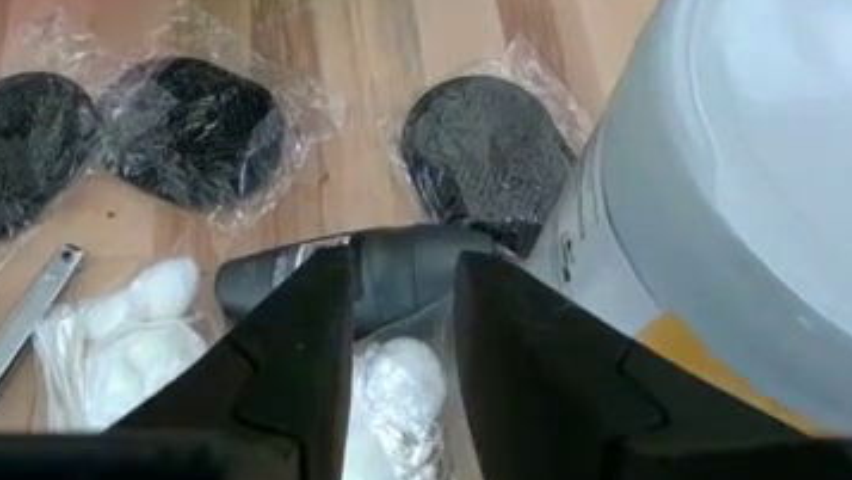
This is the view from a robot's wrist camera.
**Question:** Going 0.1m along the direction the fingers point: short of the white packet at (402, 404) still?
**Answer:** yes

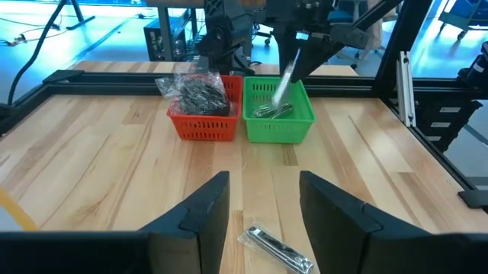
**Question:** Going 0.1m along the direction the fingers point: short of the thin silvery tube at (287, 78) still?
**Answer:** yes

